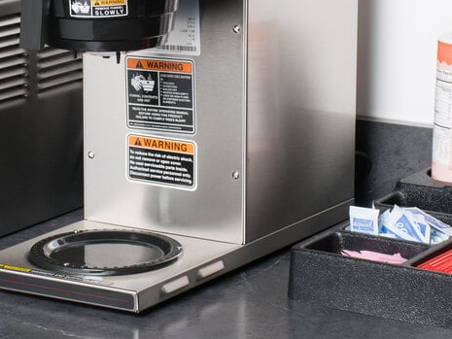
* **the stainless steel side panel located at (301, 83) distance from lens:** 1.94 metres
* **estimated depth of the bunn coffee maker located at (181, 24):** 1.88 metres
